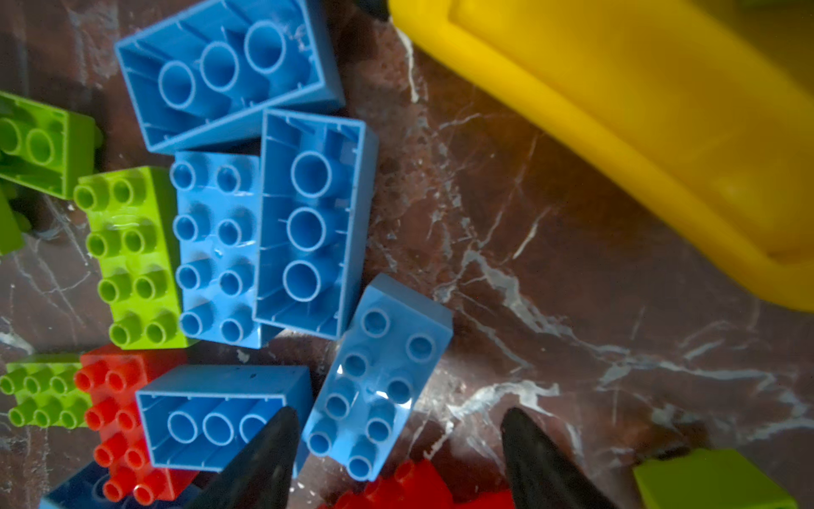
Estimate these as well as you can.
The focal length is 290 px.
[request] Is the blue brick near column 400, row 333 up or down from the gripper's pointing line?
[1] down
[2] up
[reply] [2]
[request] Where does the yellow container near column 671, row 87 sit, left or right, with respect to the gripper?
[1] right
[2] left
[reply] [1]
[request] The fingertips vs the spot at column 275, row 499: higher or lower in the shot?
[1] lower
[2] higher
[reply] [2]
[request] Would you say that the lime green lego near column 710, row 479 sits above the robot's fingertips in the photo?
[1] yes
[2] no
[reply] [2]
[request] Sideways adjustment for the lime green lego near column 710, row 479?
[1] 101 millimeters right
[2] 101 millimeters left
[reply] [1]
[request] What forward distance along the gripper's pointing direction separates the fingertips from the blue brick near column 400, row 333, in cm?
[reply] 1.0 centimeters
